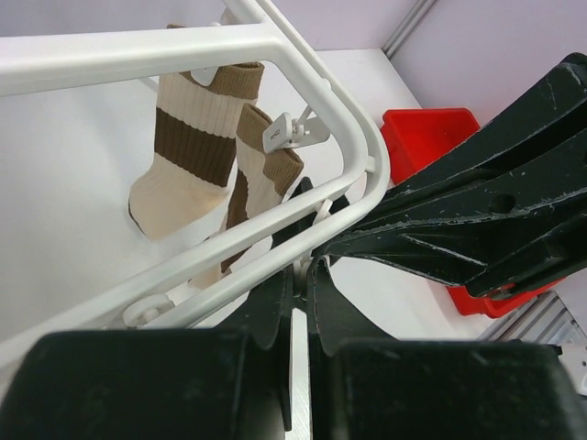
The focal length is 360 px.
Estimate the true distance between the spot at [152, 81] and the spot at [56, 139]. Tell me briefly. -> Roughly 18.2 centimetres in a straight line.
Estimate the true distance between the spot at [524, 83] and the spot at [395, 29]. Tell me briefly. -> Roughly 35.2 centimetres in a straight line.
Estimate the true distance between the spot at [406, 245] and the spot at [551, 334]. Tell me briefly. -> Roughly 80.5 centimetres in a straight line.
